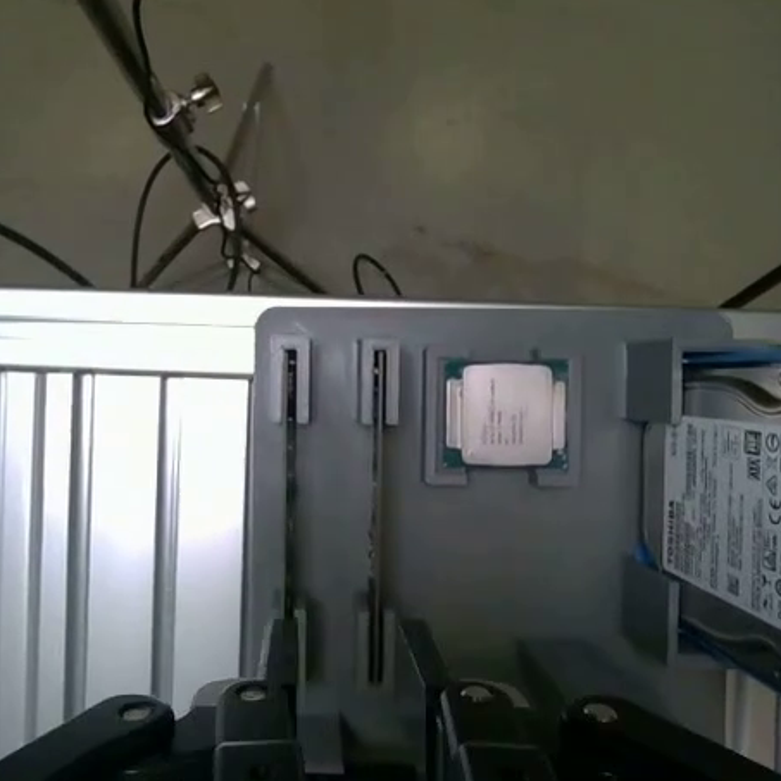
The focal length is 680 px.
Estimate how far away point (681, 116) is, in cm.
116.7
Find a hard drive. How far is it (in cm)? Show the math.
Pixel: (745, 481)
Edge pixels: (744, 366), (744, 669)
Size in the image = 669 - 366 = 303 px
Actual size ~ 10.2 cm
Distance from the camera = focal length * actual size / size in the image = 680 * 10.2 / 303 = 22.9 cm
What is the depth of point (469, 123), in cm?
117.0
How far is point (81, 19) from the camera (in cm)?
118.4
